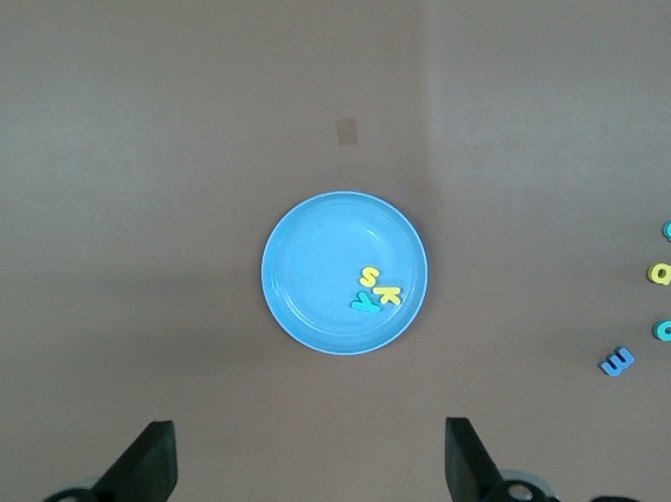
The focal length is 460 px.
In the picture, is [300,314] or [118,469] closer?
[118,469]

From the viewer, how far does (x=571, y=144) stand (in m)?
0.535

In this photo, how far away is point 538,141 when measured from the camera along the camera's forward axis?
0.536m

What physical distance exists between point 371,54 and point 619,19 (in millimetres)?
286

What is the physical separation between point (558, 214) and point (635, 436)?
30.6 cm

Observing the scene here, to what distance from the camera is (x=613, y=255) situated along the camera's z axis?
0.547 meters

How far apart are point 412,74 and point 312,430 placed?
46.0 cm

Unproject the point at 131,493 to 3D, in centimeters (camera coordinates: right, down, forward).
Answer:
(-5.3, 6.3, 11.8)

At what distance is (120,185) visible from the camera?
1.850ft

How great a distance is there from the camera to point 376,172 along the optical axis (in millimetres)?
549

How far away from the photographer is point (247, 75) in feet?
1.779

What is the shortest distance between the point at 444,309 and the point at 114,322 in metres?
0.419

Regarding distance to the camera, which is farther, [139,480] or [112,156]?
[112,156]

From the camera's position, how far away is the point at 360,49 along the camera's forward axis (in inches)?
20.99

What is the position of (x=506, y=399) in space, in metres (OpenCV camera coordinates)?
(0.218, 0.189, 0.573)

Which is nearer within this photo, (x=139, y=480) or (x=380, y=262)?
(x=139, y=480)

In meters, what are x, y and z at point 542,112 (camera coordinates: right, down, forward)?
(0.243, -0.163, 0.532)

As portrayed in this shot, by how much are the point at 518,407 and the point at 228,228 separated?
1.409 feet

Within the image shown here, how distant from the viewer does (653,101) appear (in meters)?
0.525

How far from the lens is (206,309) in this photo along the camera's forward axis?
57.7 cm

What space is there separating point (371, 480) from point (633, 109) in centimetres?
56.1
